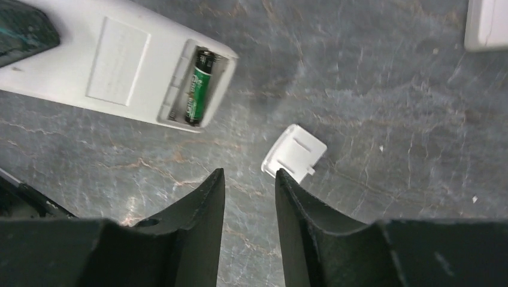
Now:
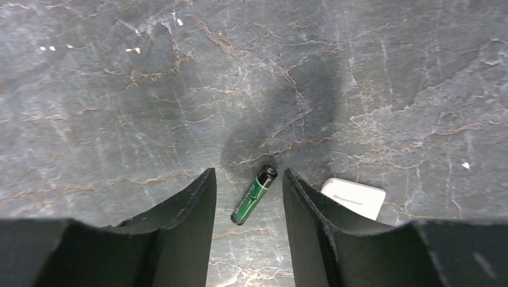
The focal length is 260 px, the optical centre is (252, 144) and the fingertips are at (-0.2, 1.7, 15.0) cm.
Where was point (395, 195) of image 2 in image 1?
[332, 152]
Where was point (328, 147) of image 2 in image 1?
[304, 104]
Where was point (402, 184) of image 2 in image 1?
[339, 147]
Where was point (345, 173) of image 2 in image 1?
[307, 125]
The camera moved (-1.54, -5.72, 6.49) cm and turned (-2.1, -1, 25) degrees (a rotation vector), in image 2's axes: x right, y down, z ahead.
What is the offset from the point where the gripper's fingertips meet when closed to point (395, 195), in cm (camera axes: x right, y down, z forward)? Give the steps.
Same point in image 1: (332, 152)
Lens distortion: small
Without the rotation = (332, 152) rotated by (2.1, 1, -25) degrees = (331, 107)
Shift in y = 107 - 195 = -88 px
Pixels from centre = 107 - 144 = -37 px
Depth = (focal length * move down - pixels from centre * move ahead) / shift = (260 * (-5.72) - (-37) * 6.49) / (-88) = (-1487.2 - (-240.13)) / (-88) = -1247.07 / (-88) = 14.2 cm
Right of the camera = (x - centre x) * depth / focal length = (395 - 252) * 14.2 / 260 = 7.8 cm
Down from the camera = (y - centre y) * depth / focal length = (195 - 144) * 14.2 / 260 = 2.8 cm
From the fingertips = (right, down, depth) - fingertips = (7.8, 2.8, 14.2) - (-0.2, 1.7, 15.0) = (8.0, 1.1, -0.8) cm
Is that point where the fingertips would close? no
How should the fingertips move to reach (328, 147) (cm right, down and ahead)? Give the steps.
Same point in image 1: (304, 104)
Lens distortion: small
Without the rotation = (304, 104) rotated by (2.1, 1, -25) degrees = (285, 75)
Shift in y = 75 - 147 = -72 px
Pixels from centre = 75 - 144 = -69 px
Depth = (focal length * move down - pixels from centre * move ahead) / shift = (260 * (-5.72) - (-69) * 6.49) / (-72) = (-1487.2 - (-447.81)) / (-72) = -1039.39 / (-72) = 14.4 cm
Right of the camera = (x - centre x) * depth / focal length = (328 - 252) * 14.4 / 260 = 4.2 cm
Down from the camera = (y - centre y) * depth / focal length = (147 - 144) * 14.4 / 260 = 0.2 cm
From the fingertips = (right, down, depth) - fingertips = (4.2, 0.2, 14.4) - (-0.2, 1.7, 15.0) = (4.4, -1.5, -0.6) cm
Is that point where the fingertips would close? maybe
